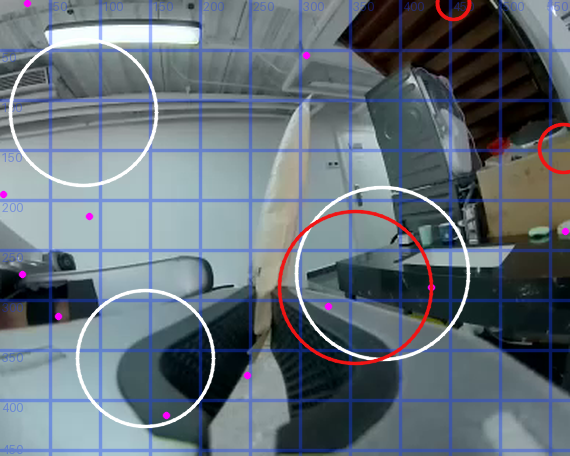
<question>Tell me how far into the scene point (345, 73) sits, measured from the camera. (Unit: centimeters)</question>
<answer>223 cm</answer>
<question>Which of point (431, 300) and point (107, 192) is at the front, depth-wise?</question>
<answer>point (431, 300)</answer>
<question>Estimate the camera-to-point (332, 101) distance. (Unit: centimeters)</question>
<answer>278 cm</answer>
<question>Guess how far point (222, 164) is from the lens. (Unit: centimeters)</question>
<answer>249 cm</answer>
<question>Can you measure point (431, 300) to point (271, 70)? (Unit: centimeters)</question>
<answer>266 cm</answer>
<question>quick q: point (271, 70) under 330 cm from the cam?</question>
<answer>yep</answer>
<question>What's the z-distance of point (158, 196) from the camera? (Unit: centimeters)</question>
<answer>220 cm</answer>
